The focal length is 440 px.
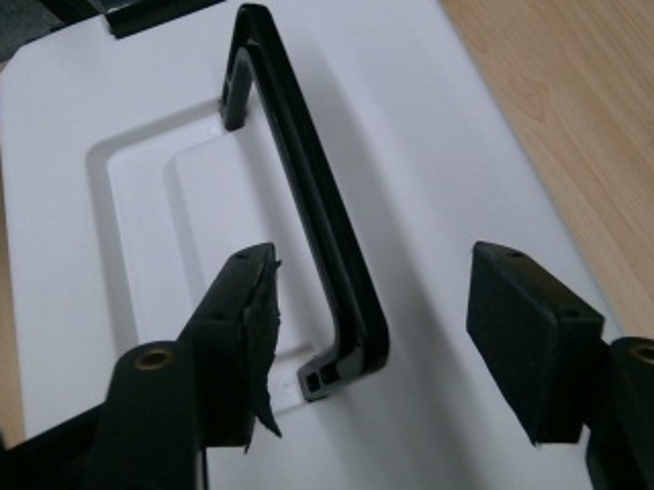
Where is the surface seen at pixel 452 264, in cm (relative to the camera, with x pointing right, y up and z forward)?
(3.9, -0.6, 13.5)

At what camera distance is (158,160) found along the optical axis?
0.168 meters

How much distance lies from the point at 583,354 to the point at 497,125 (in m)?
0.099

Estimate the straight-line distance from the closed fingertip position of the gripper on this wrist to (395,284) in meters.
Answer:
0.026

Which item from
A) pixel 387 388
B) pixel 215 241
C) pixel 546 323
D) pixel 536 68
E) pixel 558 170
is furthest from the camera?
pixel 536 68

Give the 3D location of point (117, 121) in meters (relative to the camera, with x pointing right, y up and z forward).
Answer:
(-0.080, 0.047, 0.170)

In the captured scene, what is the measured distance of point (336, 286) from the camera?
9.7cm

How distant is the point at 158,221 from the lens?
160 millimetres

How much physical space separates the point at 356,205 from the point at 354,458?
76mm

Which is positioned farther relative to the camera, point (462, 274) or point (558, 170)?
point (558, 170)

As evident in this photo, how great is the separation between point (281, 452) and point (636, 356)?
3.79 inches

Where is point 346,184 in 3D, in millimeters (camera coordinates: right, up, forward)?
(7, 20, 148)

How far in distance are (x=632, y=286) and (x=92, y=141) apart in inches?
11.31

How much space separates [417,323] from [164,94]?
12.7 centimetres

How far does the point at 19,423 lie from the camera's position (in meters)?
0.285

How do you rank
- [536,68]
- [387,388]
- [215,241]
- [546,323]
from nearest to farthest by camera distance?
[546,323] < [387,388] < [215,241] < [536,68]

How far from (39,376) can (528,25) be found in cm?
35.6

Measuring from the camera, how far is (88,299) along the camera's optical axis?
150mm

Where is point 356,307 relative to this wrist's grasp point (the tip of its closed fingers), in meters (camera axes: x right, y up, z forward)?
(-0.005, -0.004, -0.020)

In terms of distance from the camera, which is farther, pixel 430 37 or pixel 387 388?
pixel 430 37

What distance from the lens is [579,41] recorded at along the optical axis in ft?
1.005

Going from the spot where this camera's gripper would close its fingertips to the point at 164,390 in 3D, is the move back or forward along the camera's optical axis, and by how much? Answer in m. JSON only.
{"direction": "back", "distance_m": 0.052}

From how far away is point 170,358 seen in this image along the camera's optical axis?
0.219 ft

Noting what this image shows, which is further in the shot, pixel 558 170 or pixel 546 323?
pixel 558 170

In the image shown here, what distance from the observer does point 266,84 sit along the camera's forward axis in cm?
11.9

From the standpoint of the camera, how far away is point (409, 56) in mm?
160

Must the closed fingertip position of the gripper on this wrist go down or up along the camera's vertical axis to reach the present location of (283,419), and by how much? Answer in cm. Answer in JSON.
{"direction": "down", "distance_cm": 4.2}
